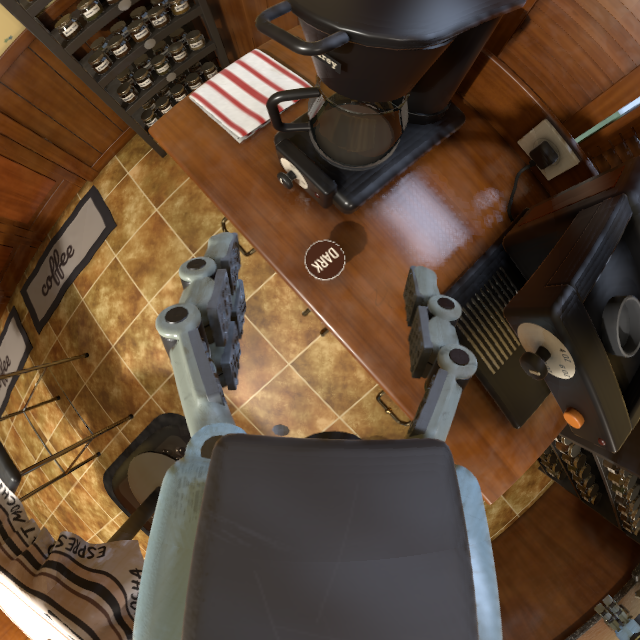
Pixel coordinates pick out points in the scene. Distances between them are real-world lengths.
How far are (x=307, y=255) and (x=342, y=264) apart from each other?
0.044 meters

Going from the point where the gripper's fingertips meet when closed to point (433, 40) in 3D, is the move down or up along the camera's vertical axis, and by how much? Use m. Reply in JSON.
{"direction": "up", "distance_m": 0.167}

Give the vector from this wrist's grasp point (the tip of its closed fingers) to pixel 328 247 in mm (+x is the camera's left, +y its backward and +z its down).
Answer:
(-8, -228, -72)

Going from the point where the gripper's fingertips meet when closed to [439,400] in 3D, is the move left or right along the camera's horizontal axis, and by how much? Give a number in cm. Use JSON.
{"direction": "right", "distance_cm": 3.3}

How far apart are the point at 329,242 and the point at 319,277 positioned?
0.150 ft

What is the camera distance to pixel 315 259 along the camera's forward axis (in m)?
0.373

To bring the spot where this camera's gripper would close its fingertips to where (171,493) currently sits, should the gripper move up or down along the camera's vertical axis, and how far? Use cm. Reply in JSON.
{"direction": "down", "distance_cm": 5.0}

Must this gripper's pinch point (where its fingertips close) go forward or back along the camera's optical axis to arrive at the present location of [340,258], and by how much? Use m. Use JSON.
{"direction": "forward", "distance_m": 0.229}

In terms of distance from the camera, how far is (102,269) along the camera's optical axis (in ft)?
4.136

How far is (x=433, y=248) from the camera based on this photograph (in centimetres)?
41.7

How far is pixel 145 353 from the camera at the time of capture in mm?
1273

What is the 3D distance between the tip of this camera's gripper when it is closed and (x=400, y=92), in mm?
208

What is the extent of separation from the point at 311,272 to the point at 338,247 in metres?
0.046

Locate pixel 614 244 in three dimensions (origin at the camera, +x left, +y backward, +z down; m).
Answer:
(-0.228, -0.156, -0.058)

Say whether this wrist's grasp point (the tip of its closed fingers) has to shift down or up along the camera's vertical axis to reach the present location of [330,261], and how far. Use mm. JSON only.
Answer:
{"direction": "up", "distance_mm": 54}

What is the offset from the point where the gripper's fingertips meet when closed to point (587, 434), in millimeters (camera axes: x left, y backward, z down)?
(-246, -51, 124)

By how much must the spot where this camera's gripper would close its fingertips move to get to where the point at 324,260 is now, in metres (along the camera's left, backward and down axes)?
(-0.003, -0.229, -0.055)

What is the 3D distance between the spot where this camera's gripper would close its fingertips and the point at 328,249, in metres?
0.239

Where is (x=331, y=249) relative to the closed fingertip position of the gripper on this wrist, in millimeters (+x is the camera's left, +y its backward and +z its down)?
(-12, -228, -69)

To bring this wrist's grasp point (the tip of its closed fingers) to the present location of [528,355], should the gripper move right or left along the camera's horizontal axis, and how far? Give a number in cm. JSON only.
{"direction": "right", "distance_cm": 15.0}
